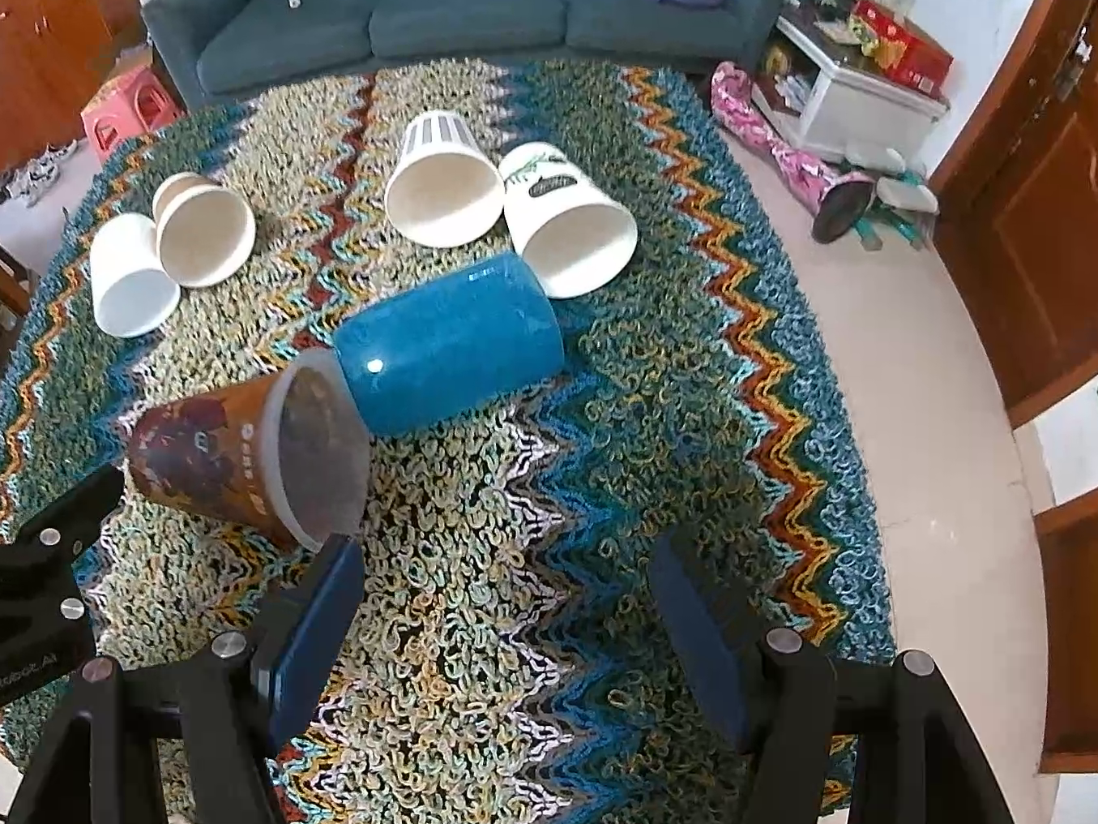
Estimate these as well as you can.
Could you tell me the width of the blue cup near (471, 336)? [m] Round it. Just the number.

0.06

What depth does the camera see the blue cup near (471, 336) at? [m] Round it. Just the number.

0.22

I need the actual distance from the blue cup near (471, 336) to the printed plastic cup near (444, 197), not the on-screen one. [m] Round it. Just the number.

0.12

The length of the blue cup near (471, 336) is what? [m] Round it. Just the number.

0.10

